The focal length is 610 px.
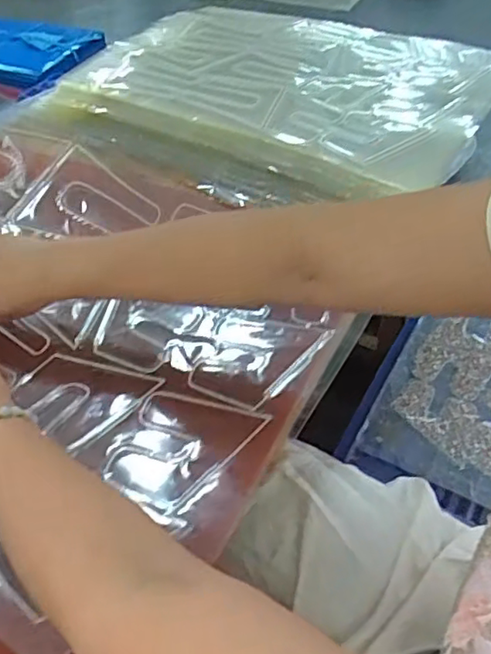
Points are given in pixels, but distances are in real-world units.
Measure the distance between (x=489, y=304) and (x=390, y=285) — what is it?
0.200 feet

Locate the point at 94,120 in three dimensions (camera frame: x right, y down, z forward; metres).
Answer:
(-0.215, -0.295, 0.838)

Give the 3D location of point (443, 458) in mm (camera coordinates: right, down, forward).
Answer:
(246, 162, 795)

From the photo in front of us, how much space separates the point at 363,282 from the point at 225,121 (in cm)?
45.8

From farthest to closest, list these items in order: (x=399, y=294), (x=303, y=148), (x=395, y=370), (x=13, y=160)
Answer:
(x=395, y=370) > (x=303, y=148) > (x=13, y=160) > (x=399, y=294)

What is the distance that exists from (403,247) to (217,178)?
410 millimetres

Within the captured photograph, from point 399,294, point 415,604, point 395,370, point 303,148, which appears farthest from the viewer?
point 395,370

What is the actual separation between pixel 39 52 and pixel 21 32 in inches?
7.89

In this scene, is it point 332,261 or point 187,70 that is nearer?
point 332,261

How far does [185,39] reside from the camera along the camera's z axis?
3.163 feet

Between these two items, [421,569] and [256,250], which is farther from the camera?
[421,569]

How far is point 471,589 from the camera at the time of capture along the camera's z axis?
0.993ft

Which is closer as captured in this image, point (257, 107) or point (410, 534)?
point (410, 534)

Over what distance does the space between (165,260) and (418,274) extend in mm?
191

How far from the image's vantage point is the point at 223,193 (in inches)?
29.61

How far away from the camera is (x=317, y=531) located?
0.533 metres

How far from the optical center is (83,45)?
2213 millimetres

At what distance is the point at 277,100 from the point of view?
2.687 ft

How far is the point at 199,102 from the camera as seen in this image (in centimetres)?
82.8

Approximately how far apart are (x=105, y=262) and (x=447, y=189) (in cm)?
26.6

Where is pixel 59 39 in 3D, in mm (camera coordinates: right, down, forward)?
(-708, -1097, 2214)

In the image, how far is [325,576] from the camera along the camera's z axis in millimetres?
524

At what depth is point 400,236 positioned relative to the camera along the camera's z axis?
40.2 cm
